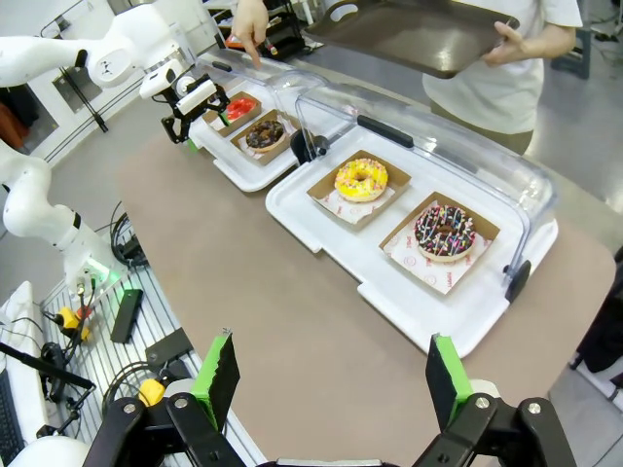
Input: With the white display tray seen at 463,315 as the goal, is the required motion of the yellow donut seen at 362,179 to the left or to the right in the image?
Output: Right
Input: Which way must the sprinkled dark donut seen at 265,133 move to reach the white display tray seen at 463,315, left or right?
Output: Right
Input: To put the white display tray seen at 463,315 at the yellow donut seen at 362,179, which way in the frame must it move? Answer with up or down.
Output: Up
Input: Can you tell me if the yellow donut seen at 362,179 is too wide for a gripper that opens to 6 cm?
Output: Yes
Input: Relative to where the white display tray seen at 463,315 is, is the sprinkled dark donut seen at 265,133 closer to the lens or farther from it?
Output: Farther
